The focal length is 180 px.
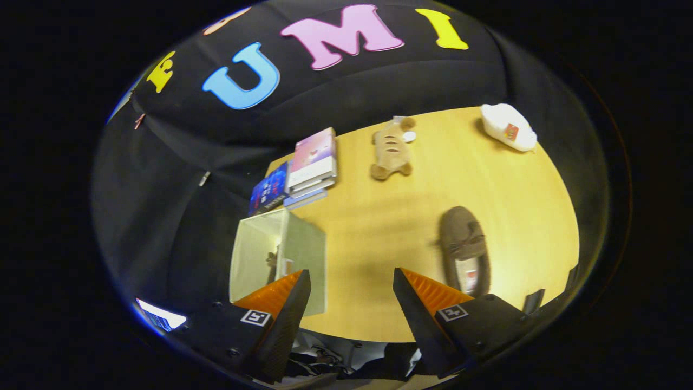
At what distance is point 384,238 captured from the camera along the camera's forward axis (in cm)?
40.8

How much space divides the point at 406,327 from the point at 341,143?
0.740 metres

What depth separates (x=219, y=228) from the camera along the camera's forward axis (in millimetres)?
834

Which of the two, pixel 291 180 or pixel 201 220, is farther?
pixel 201 220

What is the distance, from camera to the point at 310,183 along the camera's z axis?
521 millimetres

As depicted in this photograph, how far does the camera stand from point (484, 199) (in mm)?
323

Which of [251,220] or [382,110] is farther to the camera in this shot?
[382,110]

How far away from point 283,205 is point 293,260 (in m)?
0.300

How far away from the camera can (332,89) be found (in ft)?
1.790

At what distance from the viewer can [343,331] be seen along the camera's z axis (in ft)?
1.077

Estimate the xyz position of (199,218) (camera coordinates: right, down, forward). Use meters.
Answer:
(-0.884, 0.112, 0.744)

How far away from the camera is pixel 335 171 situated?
49.9 cm

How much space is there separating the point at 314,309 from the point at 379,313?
0.515 feet

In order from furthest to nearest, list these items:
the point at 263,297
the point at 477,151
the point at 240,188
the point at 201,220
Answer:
the point at 240,188 → the point at 201,220 → the point at 477,151 → the point at 263,297

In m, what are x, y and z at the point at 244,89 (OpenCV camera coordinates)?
(-0.446, -0.537, 0.485)

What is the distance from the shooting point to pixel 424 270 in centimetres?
32.2

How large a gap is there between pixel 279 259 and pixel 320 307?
208mm

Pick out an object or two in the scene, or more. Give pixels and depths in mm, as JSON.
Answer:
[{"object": "bench", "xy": [379, 227], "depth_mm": 430}]
